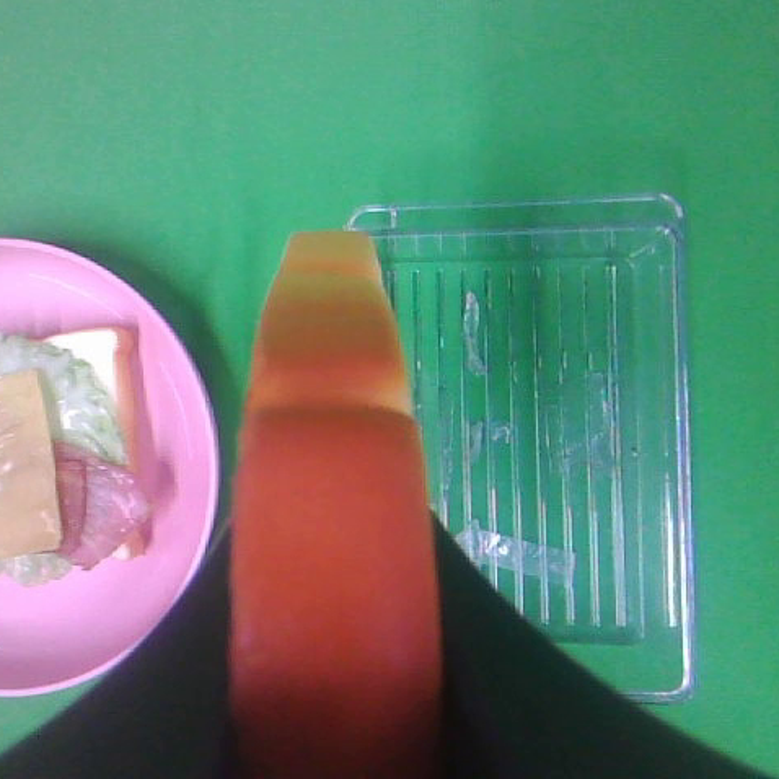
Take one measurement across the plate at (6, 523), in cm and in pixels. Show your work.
Real span ~ 20.6 cm
Edges: (6, 240), (6, 695)
Span in pixels = 695 - 240 = 455 px
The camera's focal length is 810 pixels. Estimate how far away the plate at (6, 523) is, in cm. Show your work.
Distance from the camera = focal length * real span / span in pixels = 810 * 20.6 / 455 = 36.7 cm
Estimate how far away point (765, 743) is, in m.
0.353
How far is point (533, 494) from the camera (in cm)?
36.8
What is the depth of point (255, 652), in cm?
7.3
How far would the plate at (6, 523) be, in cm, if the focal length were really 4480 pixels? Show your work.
Distance from the camera = focal length * real span / span in pixels = 4480 * 20.6 / 455 = 202.8 cm
